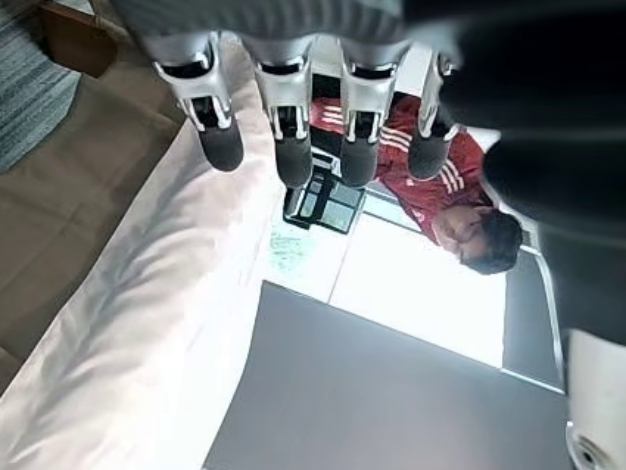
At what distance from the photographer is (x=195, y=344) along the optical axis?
0.734 metres

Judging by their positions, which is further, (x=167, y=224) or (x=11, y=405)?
(x=167, y=224)

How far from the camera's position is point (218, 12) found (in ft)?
0.256

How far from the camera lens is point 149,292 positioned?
65.7 cm

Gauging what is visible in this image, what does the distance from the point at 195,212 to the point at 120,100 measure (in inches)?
11.13

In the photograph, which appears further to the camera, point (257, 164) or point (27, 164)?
point (257, 164)

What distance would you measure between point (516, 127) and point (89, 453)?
0.621 meters

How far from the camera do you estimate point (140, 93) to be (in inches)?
36.07

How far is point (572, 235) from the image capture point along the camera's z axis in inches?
2.75

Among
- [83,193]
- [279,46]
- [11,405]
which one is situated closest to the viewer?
[279,46]

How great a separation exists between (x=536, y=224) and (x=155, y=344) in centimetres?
63.1

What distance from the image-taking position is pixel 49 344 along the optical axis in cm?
56.6

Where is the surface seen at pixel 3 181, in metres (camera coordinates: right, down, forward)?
(-0.443, -0.073, 0.723)

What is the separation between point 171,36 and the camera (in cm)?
9.2

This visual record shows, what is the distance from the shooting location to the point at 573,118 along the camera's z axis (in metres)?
0.059

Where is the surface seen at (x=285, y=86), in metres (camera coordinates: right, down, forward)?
(-0.008, -0.044, 0.144)

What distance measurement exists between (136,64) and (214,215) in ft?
1.416

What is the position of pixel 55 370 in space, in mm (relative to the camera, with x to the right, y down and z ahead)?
(-300, 160, 560)

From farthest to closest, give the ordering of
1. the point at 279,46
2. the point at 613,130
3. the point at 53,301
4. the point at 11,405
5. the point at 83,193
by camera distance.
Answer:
the point at 83,193, the point at 53,301, the point at 11,405, the point at 279,46, the point at 613,130

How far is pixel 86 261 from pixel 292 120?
61.8cm

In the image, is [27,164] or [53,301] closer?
[53,301]

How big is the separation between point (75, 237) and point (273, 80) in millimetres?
659

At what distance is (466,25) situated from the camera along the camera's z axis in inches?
2.45
